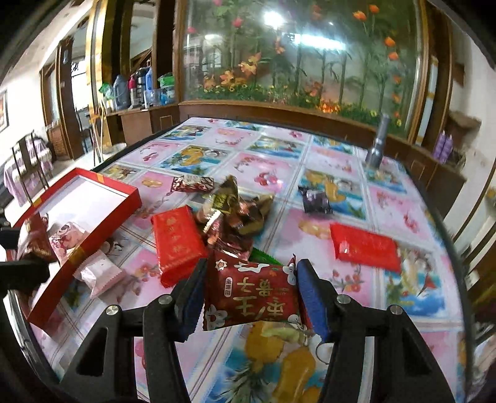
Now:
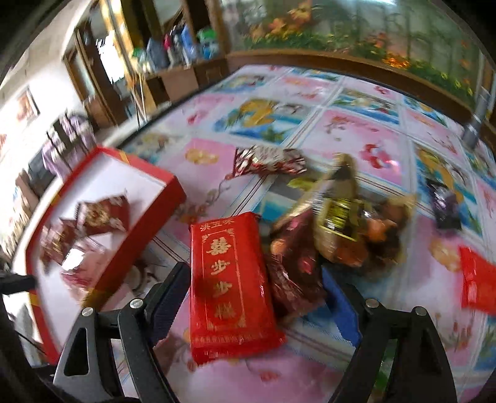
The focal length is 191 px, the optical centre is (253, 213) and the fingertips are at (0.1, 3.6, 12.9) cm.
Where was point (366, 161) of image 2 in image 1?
[257, 183]
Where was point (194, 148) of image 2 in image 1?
[148, 177]
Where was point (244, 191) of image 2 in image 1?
[177, 201]
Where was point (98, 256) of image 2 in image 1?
[78, 233]
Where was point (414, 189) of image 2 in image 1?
[291, 195]
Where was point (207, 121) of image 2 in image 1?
[157, 160]
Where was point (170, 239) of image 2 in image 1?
[130, 226]
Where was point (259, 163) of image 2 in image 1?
[185, 184]
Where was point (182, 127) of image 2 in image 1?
[140, 163]
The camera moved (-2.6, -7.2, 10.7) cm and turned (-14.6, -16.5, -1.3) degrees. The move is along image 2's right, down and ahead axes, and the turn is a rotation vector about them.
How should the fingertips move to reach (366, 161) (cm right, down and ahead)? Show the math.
In image 1: (257, 183)
Lens distortion: too large to triangulate
Depth ≈ 17.8 cm
Right of the camera ≈ 12.4 cm
Down from the camera ≈ -5.6 cm
From the fingertips = (right, down, depth) - fingertips = (12.4, -5.6, 17.8) - (0.1, 3.6, 12.9) = (12.3, -9.2, 4.9) cm
Between the fingers? no
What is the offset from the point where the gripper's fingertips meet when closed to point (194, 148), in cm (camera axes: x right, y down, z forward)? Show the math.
In image 1: (148, 177)
Lens distortion: large, but it has little effect on this depth
Without the rotation = (148, 177) rotated by (14.6, 16.5, 1.3) degrees = (207, 128)
Shift in y = 128 - 148 = -20 px
Pixels from centre = 128 - 213 = -85 px
Depth = (focal length × move down - pixels from centre × move ahead) / shift = (191 × (-7.2) - (-85) × 10.7) / (-20) = (-1375.2 - (-909.5)) / (-20) = -465.7 / (-20) = 23.3 cm
Right of the camera ≈ -7.7 cm
Down from the camera ≈ -8.6 cm
From the fingertips = (right, down, depth) - fingertips = (-7.7, -8.6, 23.3) - (0.1, 3.6, 12.9) = (-7.8, -12.2, 10.4) cm
Between the fingers? no
